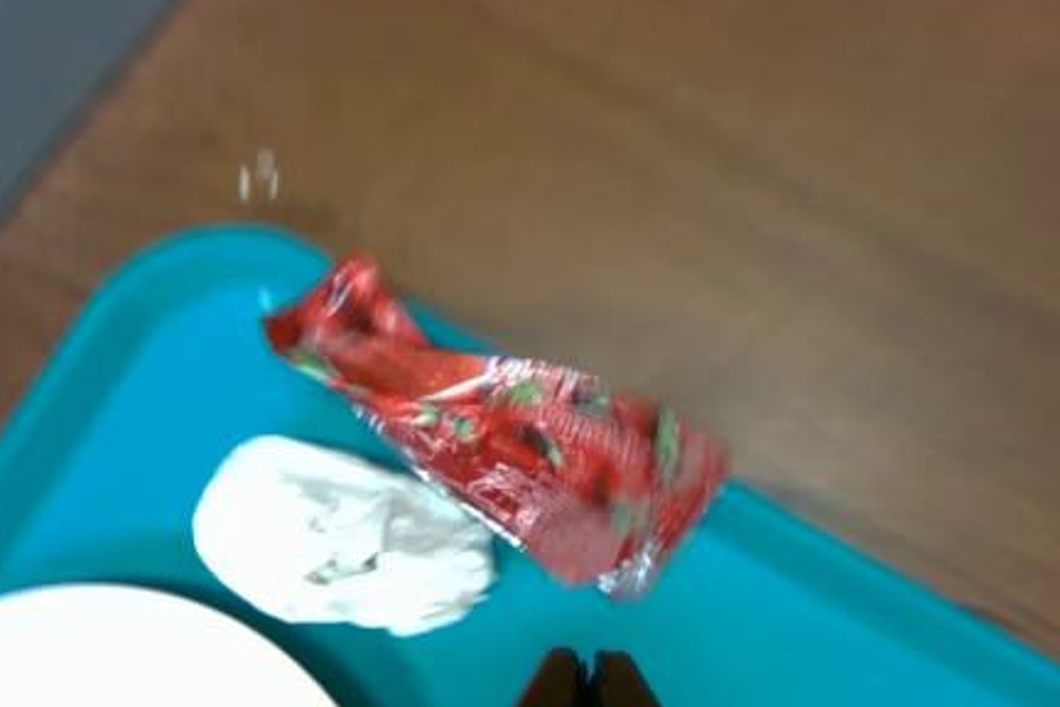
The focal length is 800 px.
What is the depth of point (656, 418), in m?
0.23
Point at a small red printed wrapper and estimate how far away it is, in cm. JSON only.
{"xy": [506, 435], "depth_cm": 21.8}
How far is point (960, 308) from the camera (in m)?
0.26
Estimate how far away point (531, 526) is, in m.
0.22
